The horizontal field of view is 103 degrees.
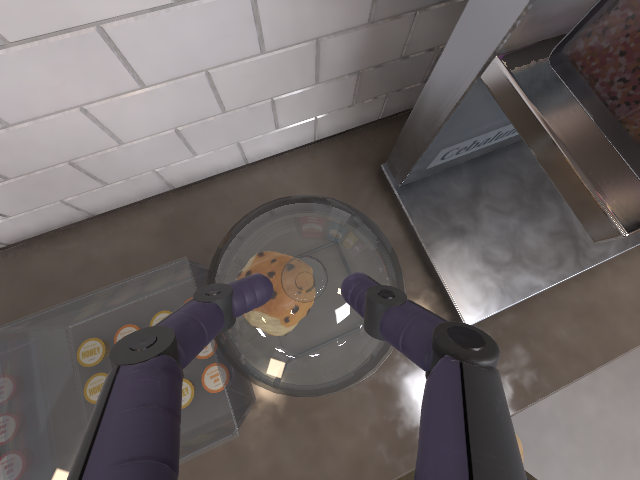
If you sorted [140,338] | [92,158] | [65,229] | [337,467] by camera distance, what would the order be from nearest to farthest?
[140,338] < [92,158] < [337,467] < [65,229]

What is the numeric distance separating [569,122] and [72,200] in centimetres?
66.7

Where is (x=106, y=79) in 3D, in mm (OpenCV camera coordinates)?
(-238, -179, 288)

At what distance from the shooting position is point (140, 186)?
0.47 m

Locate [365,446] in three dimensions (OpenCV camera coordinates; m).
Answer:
(0.073, 0.332, 0.414)

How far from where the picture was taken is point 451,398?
0.206 feet

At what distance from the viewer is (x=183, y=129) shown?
390 mm

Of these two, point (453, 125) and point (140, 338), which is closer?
point (140, 338)

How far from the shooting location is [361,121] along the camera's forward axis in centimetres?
55.2

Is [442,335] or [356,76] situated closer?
[442,335]

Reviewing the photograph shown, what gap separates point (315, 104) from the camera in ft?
1.48

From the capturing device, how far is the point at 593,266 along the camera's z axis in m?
0.48

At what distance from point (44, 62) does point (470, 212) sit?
2.043 feet

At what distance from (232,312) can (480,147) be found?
53.2 centimetres

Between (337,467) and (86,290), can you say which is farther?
(86,290)

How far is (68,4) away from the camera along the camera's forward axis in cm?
22.3

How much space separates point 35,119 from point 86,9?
0.15 meters

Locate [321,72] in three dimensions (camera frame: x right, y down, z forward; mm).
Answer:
(2, -256, 394)

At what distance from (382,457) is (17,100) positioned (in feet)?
2.18

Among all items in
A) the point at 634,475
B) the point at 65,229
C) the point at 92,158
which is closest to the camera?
the point at 92,158

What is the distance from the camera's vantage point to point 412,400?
1.422 ft

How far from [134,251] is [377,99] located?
0.55 metres

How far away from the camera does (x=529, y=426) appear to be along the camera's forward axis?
1.17 m
